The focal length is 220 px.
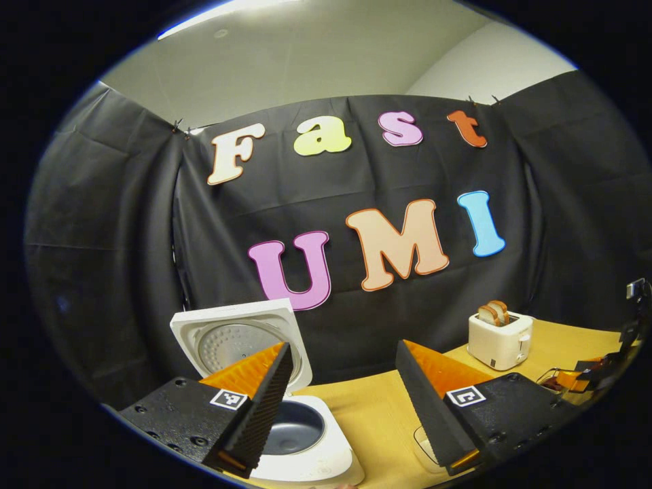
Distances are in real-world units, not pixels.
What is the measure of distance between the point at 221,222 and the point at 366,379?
0.813 metres

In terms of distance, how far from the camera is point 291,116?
2.581 ft

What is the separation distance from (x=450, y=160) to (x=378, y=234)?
1.563 feet

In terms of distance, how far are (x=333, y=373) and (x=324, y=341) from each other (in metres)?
0.161

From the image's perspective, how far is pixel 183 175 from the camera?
74.0 centimetres

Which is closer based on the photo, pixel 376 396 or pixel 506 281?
pixel 376 396

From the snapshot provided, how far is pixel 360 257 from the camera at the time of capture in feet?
2.270

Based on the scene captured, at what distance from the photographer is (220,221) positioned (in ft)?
2.476

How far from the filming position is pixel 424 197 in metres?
0.688

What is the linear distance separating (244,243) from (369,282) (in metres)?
0.462

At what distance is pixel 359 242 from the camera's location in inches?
27.28

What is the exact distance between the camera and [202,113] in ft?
3.017

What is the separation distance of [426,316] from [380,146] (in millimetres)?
726

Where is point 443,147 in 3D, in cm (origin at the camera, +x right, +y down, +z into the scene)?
(47.3, -45.9, 71.2)

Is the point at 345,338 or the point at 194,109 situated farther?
the point at 194,109

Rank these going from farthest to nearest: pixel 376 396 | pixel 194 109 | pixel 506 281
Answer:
pixel 194 109 > pixel 506 281 > pixel 376 396

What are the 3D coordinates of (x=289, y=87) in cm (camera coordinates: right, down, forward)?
(-34.0, -148.5, 135.5)

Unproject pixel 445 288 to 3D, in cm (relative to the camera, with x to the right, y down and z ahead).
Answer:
(41.9, 17.7, 67.0)

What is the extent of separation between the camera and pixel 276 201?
74.3cm

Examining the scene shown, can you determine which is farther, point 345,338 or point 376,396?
point 345,338

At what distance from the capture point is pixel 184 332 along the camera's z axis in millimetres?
287

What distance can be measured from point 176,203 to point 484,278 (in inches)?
49.10

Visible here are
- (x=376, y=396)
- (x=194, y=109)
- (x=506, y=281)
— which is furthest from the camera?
(x=194, y=109)
